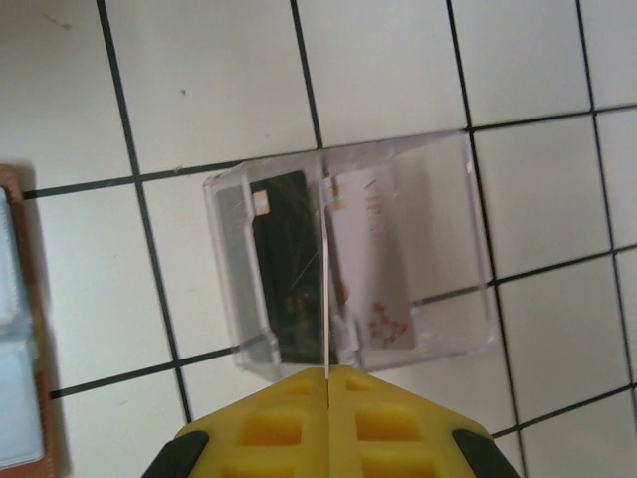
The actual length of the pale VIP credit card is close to 8.4 centimetres.
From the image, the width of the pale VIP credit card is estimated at 3.0 centimetres.
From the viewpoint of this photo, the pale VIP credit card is 18.3 centimetres away.
